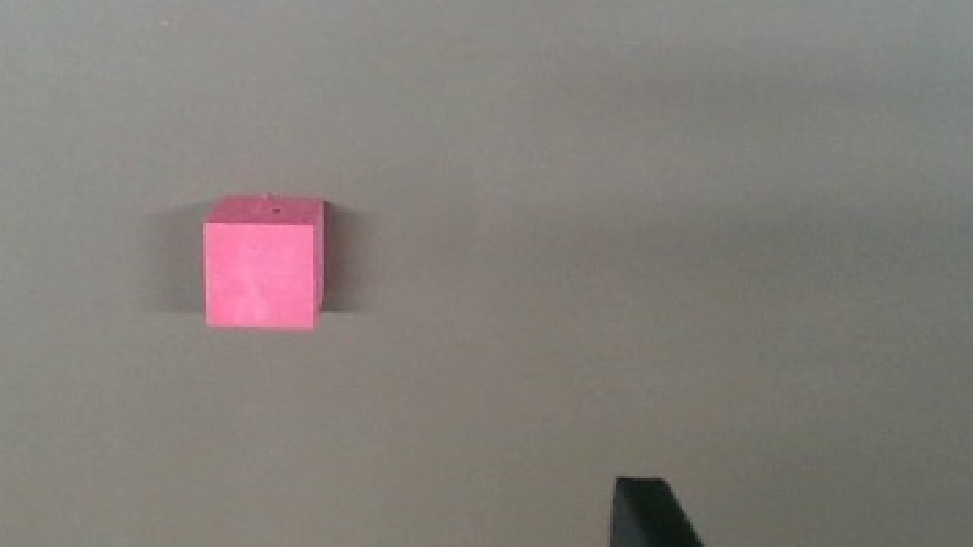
Q1. Rotate the picture 90 degrees anticlockwise: which edge, bottom or top, is the red-pink cube @ column 265, row 265 now closer to?
A1. bottom

Q2. For someone standing behind the camera and looking the same way, is the red-pink cube @ column 265, row 265 to their left or right?
A2. left

